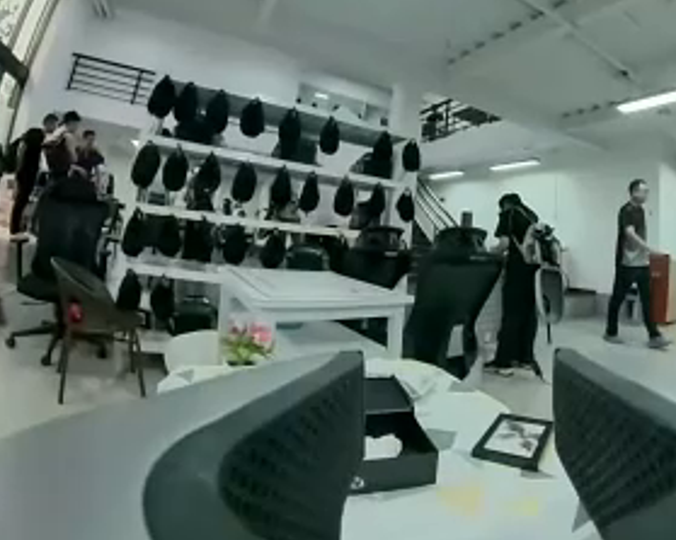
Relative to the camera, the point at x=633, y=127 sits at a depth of 3.56 m.
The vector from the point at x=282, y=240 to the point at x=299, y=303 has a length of 1.34 m.
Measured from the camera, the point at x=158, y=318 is 2.35 m away.
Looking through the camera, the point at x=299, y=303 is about 1.23 m away.
